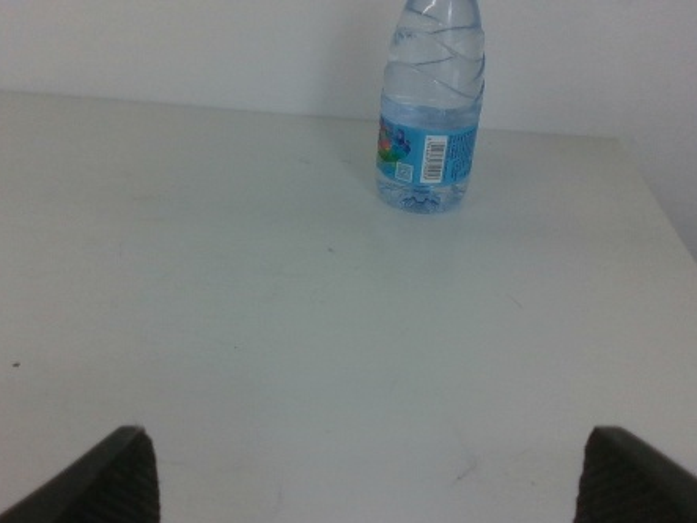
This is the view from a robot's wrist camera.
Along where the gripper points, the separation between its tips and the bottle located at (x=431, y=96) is 14.0 in.
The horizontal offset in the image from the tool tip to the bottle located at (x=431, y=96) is 2.1 in to the right.
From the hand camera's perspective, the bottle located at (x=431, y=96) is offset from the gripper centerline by 1.2 in up.
